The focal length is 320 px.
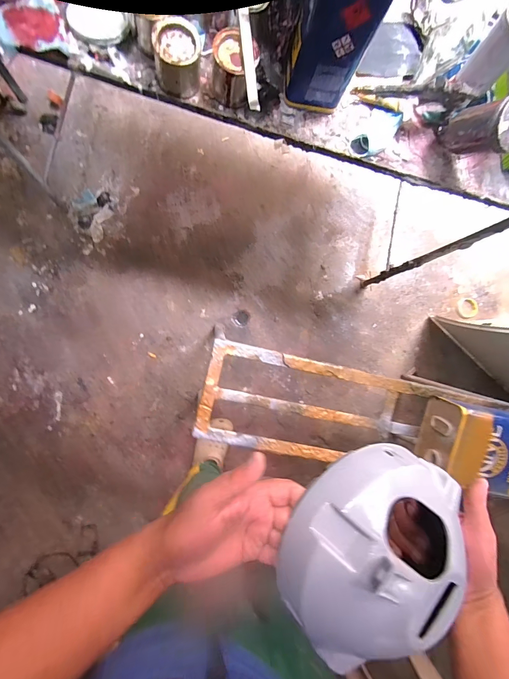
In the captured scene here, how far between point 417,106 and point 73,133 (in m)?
1.138

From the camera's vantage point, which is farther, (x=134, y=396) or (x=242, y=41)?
(x=134, y=396)

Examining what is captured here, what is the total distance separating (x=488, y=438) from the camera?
62.0cm

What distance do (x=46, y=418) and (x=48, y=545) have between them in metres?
0.441

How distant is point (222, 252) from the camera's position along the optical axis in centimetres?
123.0

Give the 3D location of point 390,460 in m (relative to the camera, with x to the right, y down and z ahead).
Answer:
(0.127, 0.112, 0.298)

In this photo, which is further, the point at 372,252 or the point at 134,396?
the point at 372,252

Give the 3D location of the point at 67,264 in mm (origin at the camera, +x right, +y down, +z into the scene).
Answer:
(-668, -268, 1149)

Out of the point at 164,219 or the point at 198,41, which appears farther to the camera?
the point at 164,219

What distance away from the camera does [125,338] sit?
3.834 feet

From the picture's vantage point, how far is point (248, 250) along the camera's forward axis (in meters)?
1.253

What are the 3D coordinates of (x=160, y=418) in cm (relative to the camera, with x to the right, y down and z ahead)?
(-34.7, 29.3, 118.1)

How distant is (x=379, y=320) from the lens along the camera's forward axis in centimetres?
132.5

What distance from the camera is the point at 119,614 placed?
0.873 feet

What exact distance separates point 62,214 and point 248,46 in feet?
3.066

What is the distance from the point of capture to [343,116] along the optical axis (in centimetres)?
60.8

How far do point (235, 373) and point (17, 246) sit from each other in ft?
2.949

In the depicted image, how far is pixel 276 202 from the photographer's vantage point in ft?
4.176

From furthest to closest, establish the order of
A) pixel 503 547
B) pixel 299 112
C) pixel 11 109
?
pixel 503 547
pixel 11 109
pixel 299 112

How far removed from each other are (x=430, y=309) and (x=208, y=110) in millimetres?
1171

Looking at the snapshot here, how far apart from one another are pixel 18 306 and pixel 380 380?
119.4 cm

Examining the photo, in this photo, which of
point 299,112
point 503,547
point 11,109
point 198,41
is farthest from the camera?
point 503,547

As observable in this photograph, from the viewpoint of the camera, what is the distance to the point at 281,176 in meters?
1.274
